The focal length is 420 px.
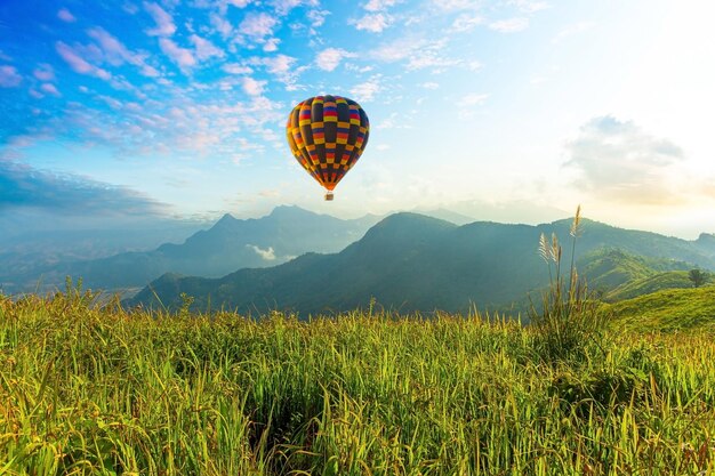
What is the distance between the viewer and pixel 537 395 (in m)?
5.53

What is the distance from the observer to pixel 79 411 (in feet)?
13.5

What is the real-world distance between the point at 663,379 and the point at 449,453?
450 cm

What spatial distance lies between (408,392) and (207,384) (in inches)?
102

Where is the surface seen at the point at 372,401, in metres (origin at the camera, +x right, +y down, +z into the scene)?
(0.19, 2.01, 5.18)

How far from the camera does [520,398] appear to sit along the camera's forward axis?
5406mm

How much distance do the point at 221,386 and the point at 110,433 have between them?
1.60 meters

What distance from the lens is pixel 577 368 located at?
25.2 feet

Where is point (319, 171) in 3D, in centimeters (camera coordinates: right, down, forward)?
(-332, -575, 3650)

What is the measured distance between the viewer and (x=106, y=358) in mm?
6383

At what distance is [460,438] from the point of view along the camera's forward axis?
4.10 metres

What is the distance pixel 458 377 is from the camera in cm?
605

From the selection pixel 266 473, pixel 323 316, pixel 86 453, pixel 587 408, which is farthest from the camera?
pixel 323 316

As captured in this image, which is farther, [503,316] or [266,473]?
[503,316]

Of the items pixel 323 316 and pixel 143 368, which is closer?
pixel 143 368

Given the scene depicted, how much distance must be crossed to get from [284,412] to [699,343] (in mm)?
9386

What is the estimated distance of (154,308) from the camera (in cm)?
1117

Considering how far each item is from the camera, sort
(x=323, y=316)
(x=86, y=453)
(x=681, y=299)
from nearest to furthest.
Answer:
1. (x=86, y=453)
2. (x=323, y=316)
3. (x=681, y=299)

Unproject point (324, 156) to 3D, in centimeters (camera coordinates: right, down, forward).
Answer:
(-272, -677, 3506)

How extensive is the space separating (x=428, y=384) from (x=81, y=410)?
4.00m

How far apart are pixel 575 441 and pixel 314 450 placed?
9.21 feet

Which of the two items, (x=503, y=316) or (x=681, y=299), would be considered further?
(x=681, y=299)

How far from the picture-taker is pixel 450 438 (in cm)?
416
